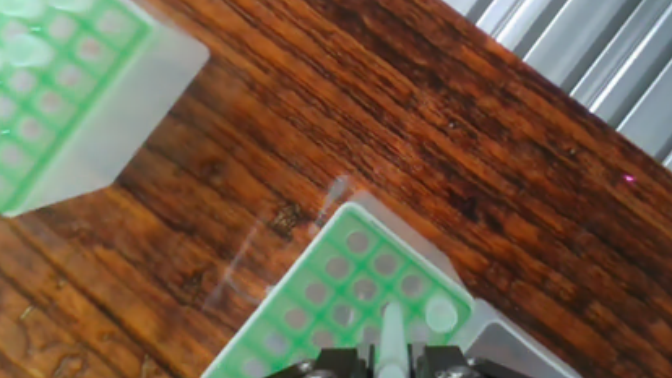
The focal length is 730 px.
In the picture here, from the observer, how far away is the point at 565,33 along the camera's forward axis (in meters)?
0.486

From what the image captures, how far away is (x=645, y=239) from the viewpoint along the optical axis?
1.613 feet

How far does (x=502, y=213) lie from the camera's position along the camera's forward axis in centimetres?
49.9

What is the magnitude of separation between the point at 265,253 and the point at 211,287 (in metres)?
0.044

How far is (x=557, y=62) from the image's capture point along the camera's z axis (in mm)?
488

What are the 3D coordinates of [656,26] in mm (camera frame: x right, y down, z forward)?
(219, -111, 481)

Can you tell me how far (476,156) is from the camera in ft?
1.630

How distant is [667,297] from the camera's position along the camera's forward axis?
49.4cm

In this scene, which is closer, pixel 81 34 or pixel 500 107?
pixel 81 34

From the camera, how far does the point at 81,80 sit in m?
0.380

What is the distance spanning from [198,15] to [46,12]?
144 millimetres

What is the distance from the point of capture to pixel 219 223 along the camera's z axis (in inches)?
20.37

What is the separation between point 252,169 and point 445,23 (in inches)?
6.54

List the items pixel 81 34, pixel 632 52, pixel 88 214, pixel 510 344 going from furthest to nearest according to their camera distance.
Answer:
pixel 88 214, pixel 632 52, pixel 510 344, pixel 81 34

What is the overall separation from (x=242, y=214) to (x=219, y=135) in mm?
57

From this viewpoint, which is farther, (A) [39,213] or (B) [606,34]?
(A) [39,213]

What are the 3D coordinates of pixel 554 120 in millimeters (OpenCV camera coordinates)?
(149, -47, 490)

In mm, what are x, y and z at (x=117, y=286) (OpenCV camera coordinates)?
(-150, 67, 528)

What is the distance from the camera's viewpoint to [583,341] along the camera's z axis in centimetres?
50.2

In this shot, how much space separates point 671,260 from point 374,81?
0.239 m

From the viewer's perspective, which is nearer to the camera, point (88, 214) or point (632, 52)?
point (632, 52)

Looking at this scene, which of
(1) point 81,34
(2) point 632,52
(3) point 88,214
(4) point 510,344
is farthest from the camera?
(3) point 88,214

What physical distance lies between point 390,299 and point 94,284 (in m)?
0.247
